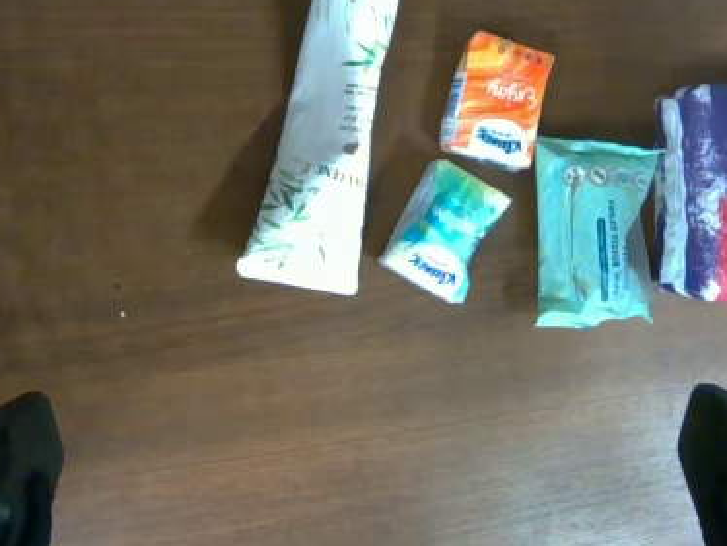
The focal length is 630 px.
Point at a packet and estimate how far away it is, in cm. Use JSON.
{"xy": [595, 288], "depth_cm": 38.0}
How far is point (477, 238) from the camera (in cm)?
37.2
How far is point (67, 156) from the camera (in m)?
0.36
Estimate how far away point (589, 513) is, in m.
0.41
